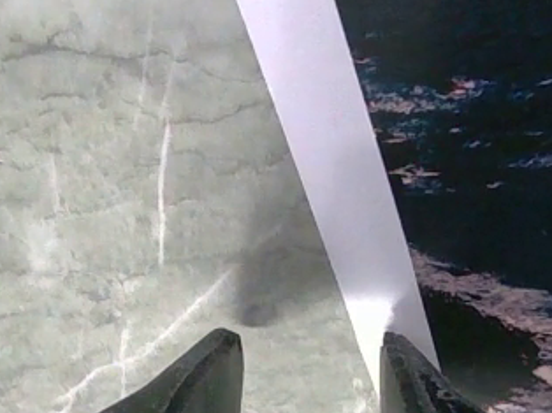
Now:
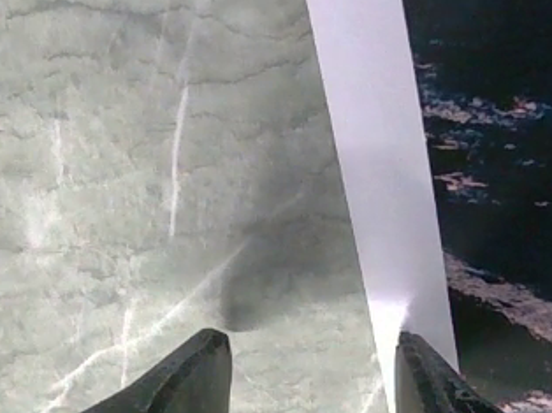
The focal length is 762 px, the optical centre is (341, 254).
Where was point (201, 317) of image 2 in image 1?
[191, 338]
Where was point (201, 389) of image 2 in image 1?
on the gripper
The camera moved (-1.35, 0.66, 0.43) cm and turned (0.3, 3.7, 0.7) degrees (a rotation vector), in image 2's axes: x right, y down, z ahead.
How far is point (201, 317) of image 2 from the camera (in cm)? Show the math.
Match in image 1: (191, 338)
Lens distortion: small
Without the rotation = (191, 338) rotated by (-0.3, -3.7, -0.7) degrees = (140, 345)
Parallax in x = 140 - 201 = -61 px
Pixels from centre = 140 - 341 = -201 px
Depth = (focal length × move right - pixels from centre × move ahead) / parallax = (762 × (-1.35) - (-201) × 0.43) / (-61) = (-1028.7 - (-86.43)) / (-61) = -942.27 / (-61) = 15.4 cm
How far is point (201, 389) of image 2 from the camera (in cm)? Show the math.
Match in image 1: it moves with the camera, so can't triangulate
Depth ≈ 11.8 cm
